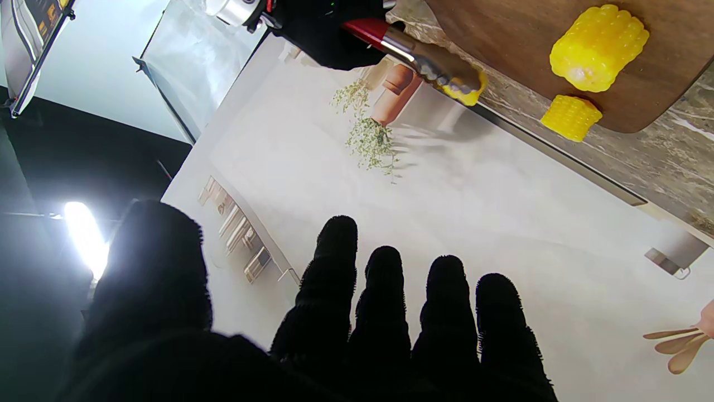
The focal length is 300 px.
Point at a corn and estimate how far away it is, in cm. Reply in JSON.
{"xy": [601, 43], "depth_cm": 18.3}
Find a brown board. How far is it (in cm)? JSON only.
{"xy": [506, 31], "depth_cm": 28.3}
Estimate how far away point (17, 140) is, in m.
2.80
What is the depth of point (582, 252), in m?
0.56
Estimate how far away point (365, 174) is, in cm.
82.9
